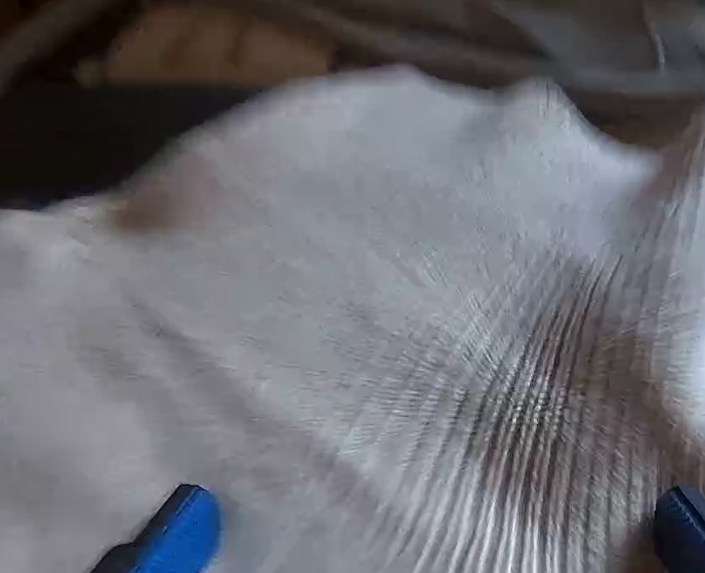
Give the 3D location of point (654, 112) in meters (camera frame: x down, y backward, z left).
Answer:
(-0.137, -0.333, -0.223)

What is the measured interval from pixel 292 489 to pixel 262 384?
0.030 m

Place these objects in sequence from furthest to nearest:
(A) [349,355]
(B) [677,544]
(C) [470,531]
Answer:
(A) [349,355] > (C) [470,531] > (B) [677,544]

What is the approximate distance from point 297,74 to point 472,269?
0.328m

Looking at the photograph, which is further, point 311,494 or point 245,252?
point 245,252

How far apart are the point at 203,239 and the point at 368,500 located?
103mm

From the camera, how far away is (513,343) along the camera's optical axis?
13.5 centimetres

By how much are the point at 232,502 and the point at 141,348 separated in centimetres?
5.8

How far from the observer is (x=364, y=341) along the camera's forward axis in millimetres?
142

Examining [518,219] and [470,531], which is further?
[518,219]

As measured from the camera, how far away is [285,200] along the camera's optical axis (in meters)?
0.179

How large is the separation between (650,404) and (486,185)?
96 millimetres

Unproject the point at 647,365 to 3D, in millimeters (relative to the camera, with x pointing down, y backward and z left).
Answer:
(19, -116, -74)

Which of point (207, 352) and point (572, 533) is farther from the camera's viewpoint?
point (207, 352)

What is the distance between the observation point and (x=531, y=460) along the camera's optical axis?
0.373 feet

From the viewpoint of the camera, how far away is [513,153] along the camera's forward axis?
18.6cm

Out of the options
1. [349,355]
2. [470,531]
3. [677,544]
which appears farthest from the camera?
[349,355]

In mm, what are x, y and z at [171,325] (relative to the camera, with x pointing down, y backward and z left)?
(11, -153, 55)

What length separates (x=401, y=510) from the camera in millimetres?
111

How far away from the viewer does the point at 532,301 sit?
0.142m

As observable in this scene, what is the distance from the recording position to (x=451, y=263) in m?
0.156

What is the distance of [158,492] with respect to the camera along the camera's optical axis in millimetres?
121
